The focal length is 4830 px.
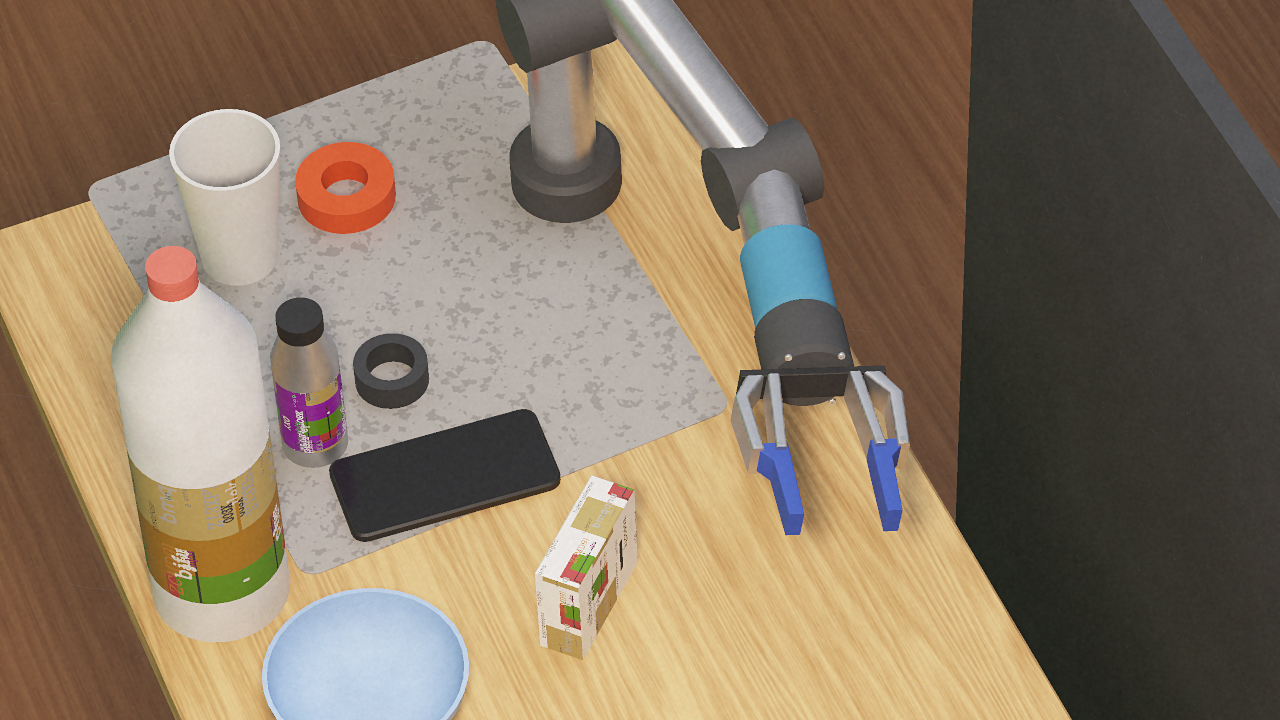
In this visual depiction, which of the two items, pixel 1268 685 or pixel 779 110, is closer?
pixel 1268 685

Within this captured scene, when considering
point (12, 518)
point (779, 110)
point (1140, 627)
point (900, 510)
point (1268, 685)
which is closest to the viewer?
point (900, 510)

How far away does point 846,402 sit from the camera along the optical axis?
119.73 inches

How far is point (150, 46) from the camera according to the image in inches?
176.39

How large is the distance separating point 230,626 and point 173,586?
0.048 m

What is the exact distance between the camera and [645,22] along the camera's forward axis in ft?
10.291

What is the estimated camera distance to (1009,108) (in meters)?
3.535

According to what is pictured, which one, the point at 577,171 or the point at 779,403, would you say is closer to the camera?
the point at 779,403

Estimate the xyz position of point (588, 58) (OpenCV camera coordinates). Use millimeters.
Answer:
(-34, -199, 3183)

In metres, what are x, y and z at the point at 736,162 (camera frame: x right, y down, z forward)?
(0.062, -0.128, 3.130)

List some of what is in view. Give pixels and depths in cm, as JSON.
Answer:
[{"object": "bottle", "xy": [200, 456], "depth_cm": 290.9}, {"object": "cup", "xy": [230, 192], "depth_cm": 315.5}]

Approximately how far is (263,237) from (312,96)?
1234 mm

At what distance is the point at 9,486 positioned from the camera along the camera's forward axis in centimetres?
414.7

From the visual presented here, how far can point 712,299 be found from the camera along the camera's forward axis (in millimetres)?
3223

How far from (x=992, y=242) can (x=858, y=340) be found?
0.561 m

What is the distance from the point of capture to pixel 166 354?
2861mm

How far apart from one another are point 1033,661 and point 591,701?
0.278 metres

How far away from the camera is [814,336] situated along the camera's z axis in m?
3.024
